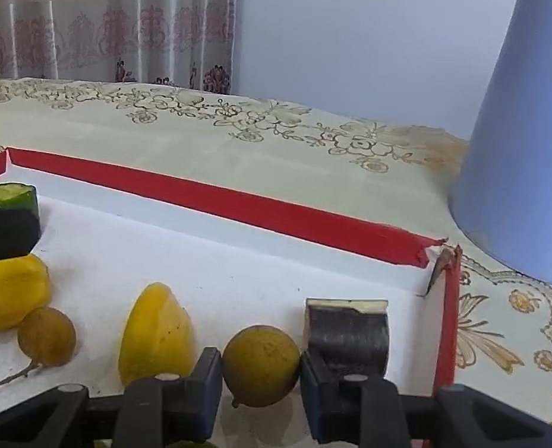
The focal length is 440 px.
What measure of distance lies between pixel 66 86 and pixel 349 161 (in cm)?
41.8

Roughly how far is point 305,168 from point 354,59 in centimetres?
77.3

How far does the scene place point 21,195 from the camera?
0.774 feet

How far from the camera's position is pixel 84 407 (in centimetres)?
7.9

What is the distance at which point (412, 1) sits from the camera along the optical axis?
2.884ft

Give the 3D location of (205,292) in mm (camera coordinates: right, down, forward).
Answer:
(-37, 36, 231)

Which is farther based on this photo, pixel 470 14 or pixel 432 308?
pixel 470 14

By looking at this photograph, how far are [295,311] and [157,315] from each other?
0.257 ft

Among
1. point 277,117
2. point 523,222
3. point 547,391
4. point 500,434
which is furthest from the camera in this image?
point 277,117

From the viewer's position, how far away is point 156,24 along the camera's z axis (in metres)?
1.104

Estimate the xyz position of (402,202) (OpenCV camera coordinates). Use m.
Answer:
(0.102, -0.018, 0.347)

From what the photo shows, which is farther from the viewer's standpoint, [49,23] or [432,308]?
[49,23]

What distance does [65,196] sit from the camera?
29.6 cm

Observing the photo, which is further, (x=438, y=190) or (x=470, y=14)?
(x=470, y=14)

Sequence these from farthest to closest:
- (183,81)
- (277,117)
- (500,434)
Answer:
(183,81), (277,117), (500,434)

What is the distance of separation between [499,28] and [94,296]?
907 millimetres

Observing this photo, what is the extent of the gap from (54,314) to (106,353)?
0.031 metres

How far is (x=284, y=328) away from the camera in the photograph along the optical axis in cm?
21.4

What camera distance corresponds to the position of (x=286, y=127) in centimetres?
46.4

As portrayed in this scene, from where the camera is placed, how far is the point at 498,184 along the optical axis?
0.944 ft

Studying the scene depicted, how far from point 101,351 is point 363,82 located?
99.9cm

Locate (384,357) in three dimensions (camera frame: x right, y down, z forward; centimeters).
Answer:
(4.0, 4.8, 15.4)

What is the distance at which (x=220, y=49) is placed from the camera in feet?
4.153
